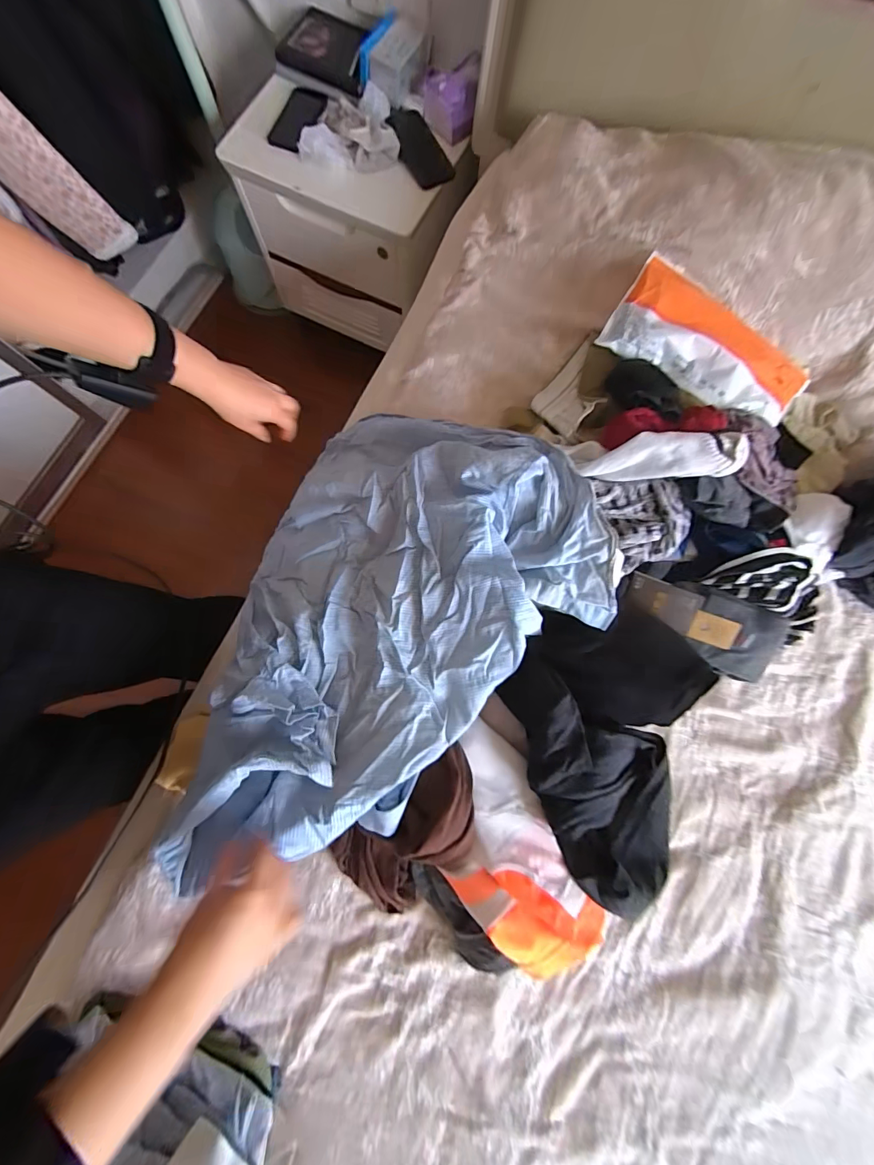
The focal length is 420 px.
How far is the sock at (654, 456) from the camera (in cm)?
49.8
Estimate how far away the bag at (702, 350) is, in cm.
56.5
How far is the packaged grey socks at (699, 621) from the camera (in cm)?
51.8
